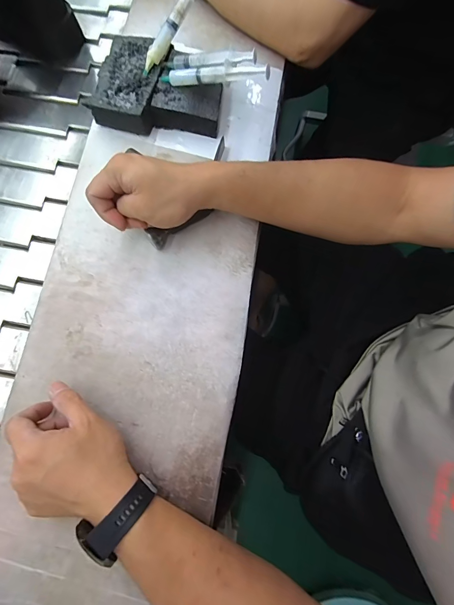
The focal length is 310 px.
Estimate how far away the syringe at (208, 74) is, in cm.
38.3
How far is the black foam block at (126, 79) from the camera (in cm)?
42.3
